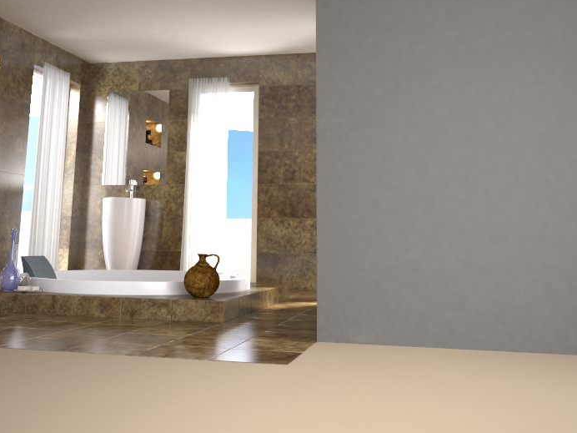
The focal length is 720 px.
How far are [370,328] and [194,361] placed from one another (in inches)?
39.6

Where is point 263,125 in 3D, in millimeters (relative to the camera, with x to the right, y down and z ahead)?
(-266, -983, 7809)

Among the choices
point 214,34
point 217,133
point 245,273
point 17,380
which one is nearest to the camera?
point 17,380

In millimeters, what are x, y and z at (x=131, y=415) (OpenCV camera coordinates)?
(-446, 549, 2160)

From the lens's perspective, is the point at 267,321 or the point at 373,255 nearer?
the point at 373,255

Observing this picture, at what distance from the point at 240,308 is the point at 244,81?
363cm

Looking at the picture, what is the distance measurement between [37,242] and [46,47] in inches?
78.6

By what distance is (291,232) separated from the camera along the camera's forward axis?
771cm

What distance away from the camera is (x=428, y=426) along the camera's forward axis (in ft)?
6.98

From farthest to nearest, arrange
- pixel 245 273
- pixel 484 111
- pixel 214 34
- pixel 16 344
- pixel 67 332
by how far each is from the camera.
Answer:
pixel 245 273 > pixel 214 34 > pixel 67 332 > pixel 484 111 > pixel 16 344

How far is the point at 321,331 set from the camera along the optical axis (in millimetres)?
3768

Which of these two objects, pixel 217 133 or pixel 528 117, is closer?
pixel 528 117

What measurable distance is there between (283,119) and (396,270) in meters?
4.31

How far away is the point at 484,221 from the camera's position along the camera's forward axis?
11.9 feet

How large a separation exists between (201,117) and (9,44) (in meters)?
2.21

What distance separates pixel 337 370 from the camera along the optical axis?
117 inches

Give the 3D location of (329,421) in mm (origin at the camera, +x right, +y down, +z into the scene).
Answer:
(111, 554, 2152)

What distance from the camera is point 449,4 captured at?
368 centimetres

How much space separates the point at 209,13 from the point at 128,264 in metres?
2.87

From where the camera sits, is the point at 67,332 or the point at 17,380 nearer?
the point at 17,380

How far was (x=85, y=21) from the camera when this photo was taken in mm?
6575

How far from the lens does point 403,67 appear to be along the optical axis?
372 cm

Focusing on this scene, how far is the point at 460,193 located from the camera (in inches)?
144
